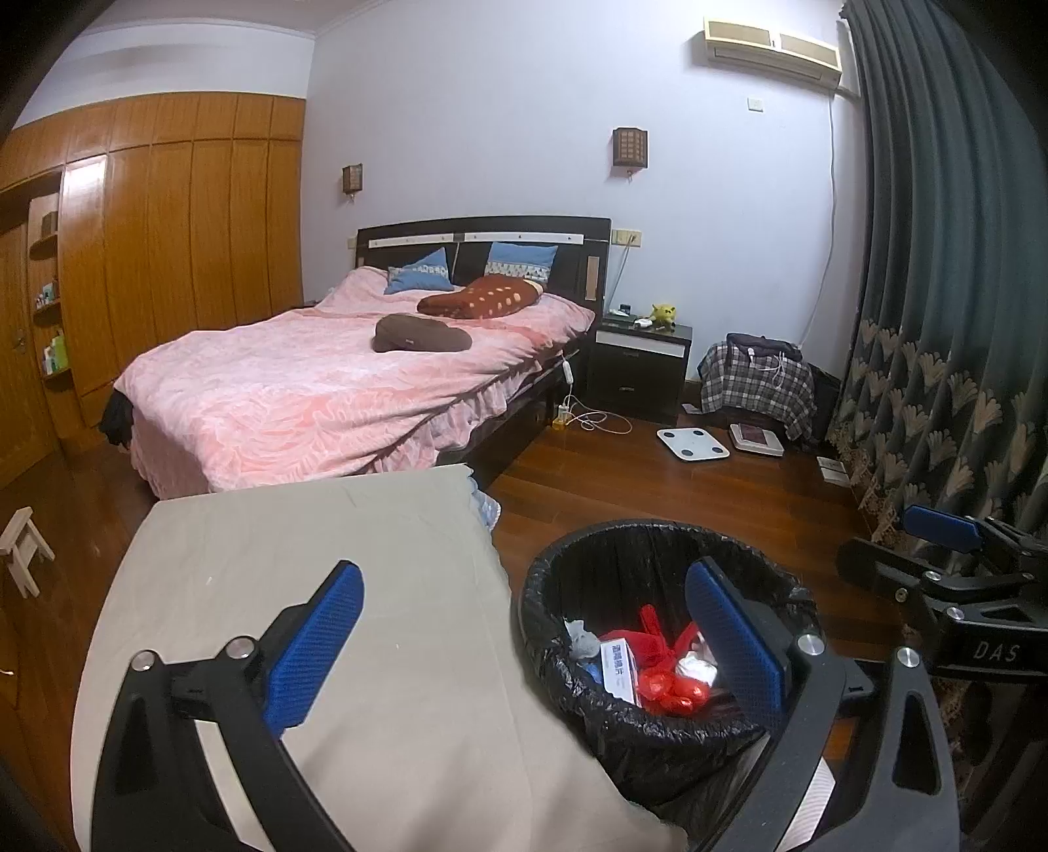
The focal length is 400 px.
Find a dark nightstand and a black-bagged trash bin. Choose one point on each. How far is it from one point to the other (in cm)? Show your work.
Dark nightstand: at (638, 367), depth ≈ 191.3 cm
Black-bagged trash bin: at (602, 572), depth ≈ 49.7 cm
Gap across the image ≈ 72.4 cm
Depth gap = 191.3 - 49.7 = 141.6 cm
Total distance = √(gap across the image² + depth gap²) = √(72.4² + 141.6²) = 159.0 cm
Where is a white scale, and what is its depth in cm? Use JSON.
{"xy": [693, 445], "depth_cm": 176.7}
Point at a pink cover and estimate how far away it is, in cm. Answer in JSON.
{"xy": [289, 398], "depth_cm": 79.6}
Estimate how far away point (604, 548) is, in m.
0.50
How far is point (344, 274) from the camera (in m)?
2.88
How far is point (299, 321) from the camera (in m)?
1.73
